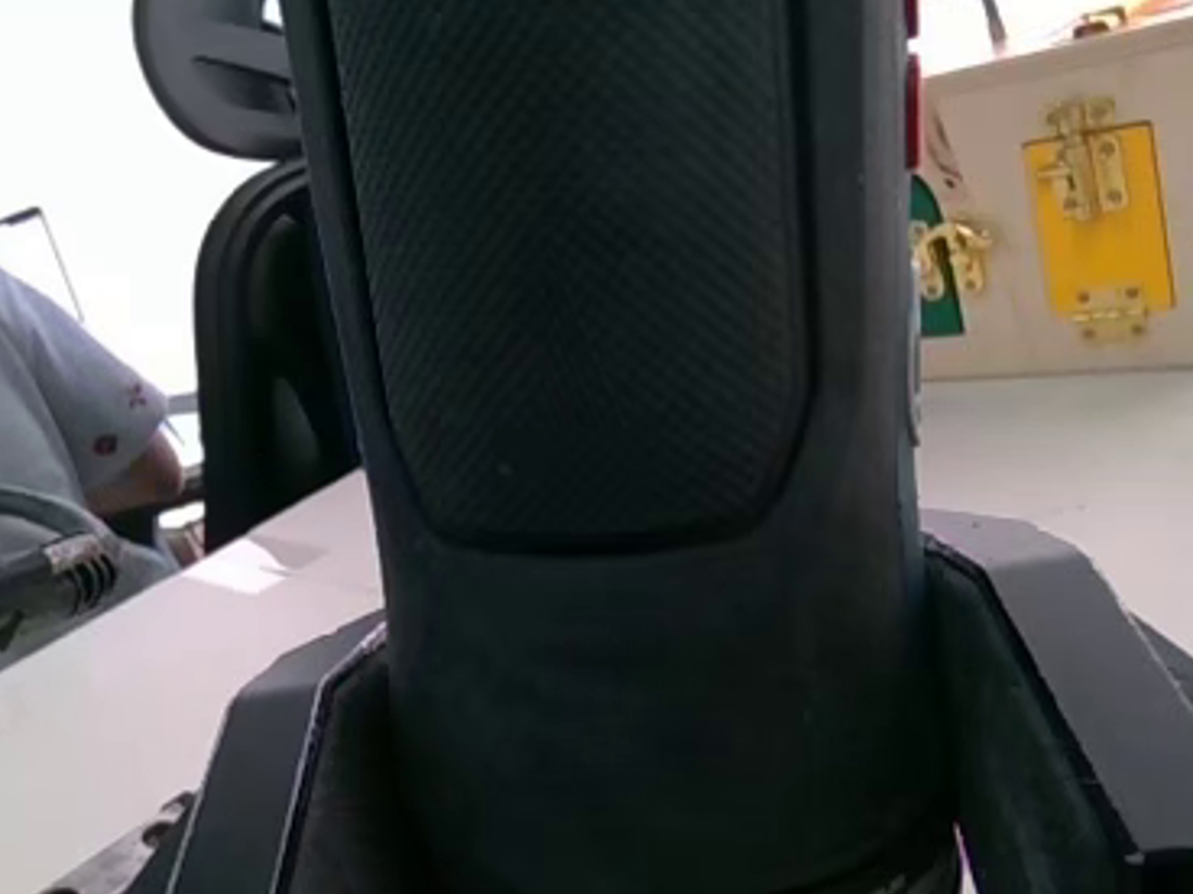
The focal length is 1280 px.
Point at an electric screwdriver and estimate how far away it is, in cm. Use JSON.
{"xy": [604, 79], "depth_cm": 6.1}
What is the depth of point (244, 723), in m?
0.079
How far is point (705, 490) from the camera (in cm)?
6.9
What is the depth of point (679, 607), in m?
0.071
